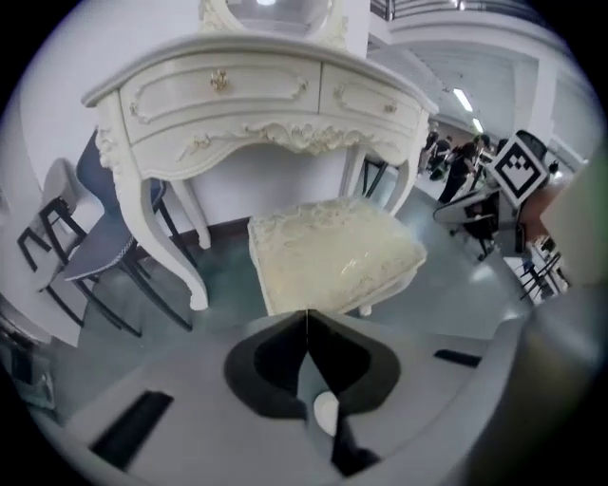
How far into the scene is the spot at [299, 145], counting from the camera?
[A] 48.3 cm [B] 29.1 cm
[B] 29.1 cm
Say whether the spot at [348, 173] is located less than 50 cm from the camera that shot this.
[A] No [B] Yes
[A] No
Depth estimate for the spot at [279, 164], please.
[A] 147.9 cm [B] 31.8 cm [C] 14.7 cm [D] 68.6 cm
[D] 68.6 cm
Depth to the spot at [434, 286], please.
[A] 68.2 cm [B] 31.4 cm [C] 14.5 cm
[A] 68.2 cm
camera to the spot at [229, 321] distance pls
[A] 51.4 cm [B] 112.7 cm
[A] 51.4 cm
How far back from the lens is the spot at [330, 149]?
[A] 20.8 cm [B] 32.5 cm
[B] 32.5 cm
